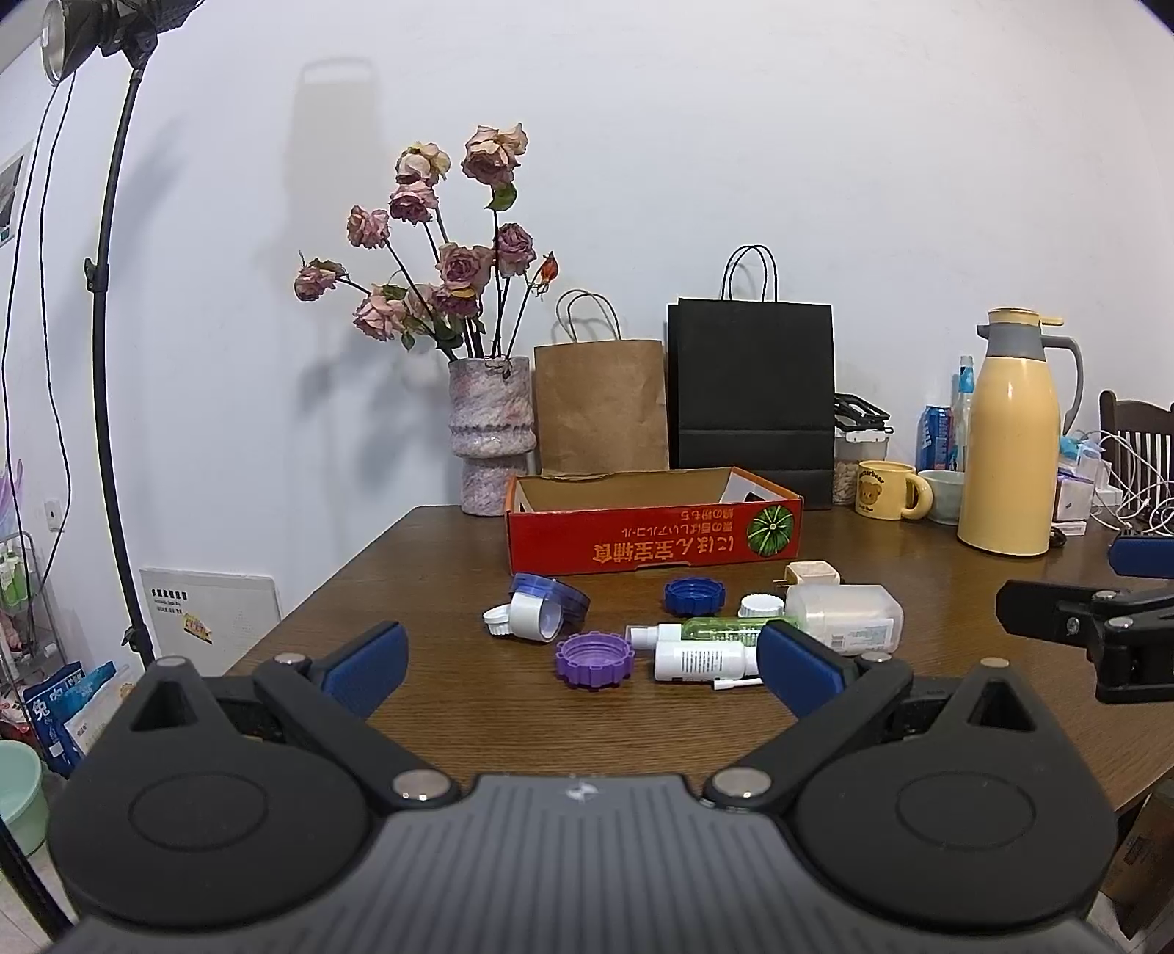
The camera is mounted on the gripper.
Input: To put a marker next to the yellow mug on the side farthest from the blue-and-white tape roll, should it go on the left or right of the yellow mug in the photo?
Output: right
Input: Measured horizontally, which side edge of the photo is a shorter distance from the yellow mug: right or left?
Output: right
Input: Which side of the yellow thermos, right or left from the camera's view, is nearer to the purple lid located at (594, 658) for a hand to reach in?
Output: left
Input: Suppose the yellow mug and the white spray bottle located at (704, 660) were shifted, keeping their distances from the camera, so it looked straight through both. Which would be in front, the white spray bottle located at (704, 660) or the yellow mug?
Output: the white spray bottle
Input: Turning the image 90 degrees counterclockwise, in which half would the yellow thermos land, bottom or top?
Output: top
